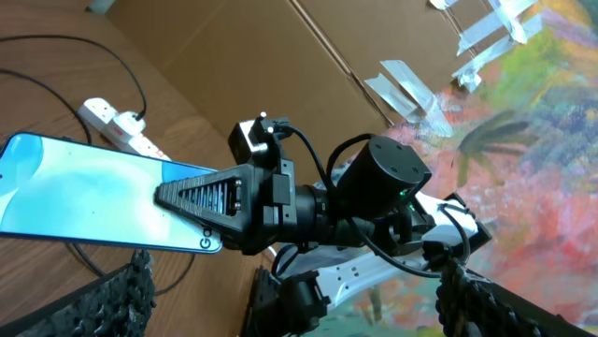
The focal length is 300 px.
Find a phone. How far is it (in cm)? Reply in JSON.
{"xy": [78, 187], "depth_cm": 21.6}
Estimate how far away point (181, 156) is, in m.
0.743
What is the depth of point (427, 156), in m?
1.029
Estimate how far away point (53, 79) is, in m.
0.566
